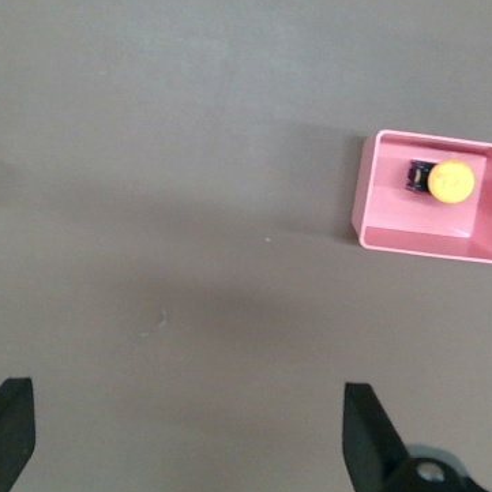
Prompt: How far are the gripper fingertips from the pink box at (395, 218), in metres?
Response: Looks like 0.430 m.

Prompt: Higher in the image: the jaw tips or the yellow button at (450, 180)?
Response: In the image, the yellow button at (450, 180) appears higher than the jaw tips.

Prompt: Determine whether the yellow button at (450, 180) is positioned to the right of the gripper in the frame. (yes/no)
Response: Yes

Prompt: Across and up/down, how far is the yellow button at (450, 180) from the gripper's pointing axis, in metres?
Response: It's 0.208 m to the right and 0.045 m up.

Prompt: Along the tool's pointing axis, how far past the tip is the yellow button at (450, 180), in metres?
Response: Approx. 0.303 m.

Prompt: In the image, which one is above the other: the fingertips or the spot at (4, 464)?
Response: The fingertips appear above the spot at (4, 464) in the image.

